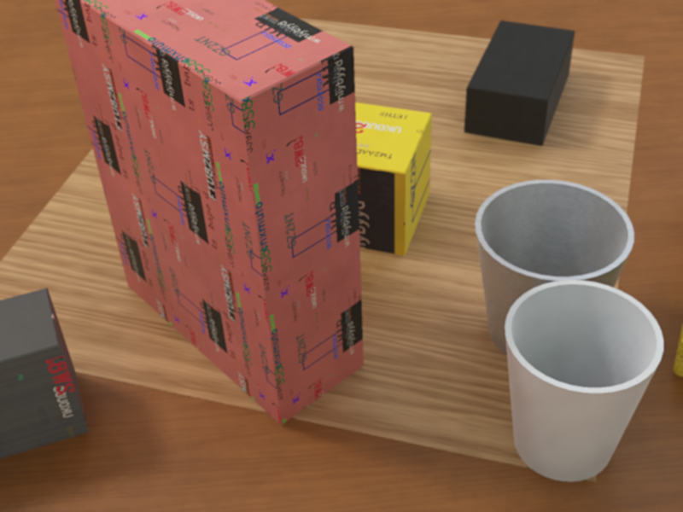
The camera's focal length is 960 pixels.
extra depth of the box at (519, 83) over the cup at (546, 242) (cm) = 13
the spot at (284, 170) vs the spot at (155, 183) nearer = spot at (284, 170)
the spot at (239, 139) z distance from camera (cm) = 41
